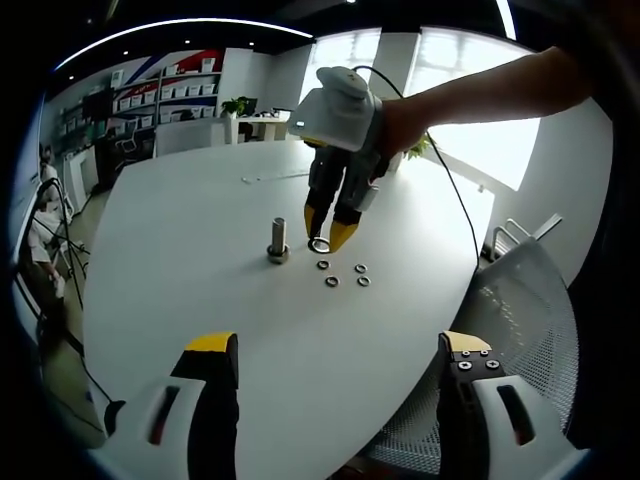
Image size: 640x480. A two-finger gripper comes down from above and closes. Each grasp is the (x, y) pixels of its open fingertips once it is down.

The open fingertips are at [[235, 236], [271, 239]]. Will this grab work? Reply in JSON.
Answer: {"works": false, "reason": "finger_hits_object"}

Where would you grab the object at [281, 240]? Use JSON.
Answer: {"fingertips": [[258, 234], [299, 244]]}

